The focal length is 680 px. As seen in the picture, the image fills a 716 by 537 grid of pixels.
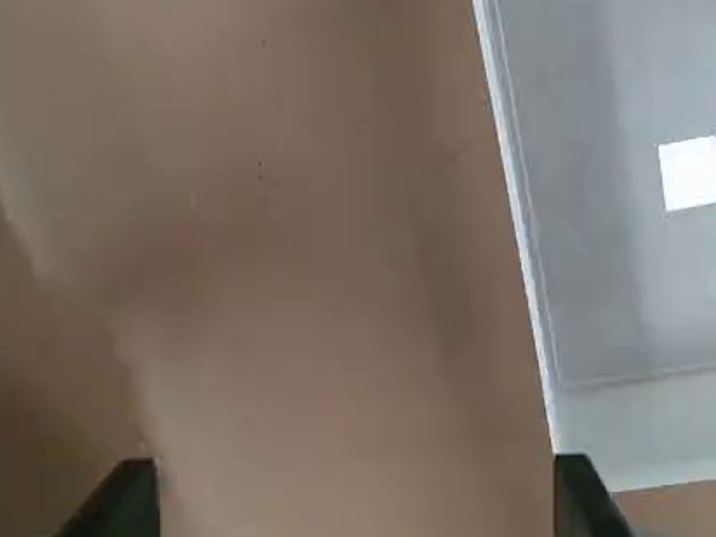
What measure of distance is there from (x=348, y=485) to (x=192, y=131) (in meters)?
0.296

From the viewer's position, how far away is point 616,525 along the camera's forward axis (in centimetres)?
11.0

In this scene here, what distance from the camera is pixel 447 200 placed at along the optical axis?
45.3 cm

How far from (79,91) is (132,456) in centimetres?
28.9

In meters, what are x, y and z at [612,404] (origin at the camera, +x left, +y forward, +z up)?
(-0.177, 0.464, -0.094)

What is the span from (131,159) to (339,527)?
1.081 feet

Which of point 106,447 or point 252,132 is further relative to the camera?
point 106,447

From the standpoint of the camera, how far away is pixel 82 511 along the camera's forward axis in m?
0.122

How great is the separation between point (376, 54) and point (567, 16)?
12.2 centimetres

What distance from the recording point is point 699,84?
40.3cm

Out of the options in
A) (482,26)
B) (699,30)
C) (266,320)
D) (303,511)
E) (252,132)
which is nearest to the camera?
(482,26)

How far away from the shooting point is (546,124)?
0.426 meters

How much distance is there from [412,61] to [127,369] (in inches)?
12.53

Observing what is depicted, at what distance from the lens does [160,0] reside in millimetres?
436

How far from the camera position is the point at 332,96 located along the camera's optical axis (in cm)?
44.0

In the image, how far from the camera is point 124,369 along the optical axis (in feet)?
1.757

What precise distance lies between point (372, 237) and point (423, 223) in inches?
1.44

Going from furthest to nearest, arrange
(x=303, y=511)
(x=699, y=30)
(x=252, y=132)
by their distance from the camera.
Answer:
(x=303, y=511) > (x=252, y=132) > (x=699, y=30)

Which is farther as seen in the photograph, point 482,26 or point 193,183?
point 193,183

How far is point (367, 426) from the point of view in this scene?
1.711 feet

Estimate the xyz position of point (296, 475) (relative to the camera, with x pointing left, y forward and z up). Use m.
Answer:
(0.048, 0.546, -0.162)

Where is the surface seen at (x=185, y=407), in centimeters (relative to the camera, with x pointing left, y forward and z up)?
(13.3, 53.9, -10.7)

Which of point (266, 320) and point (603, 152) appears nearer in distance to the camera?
point (603, 152)
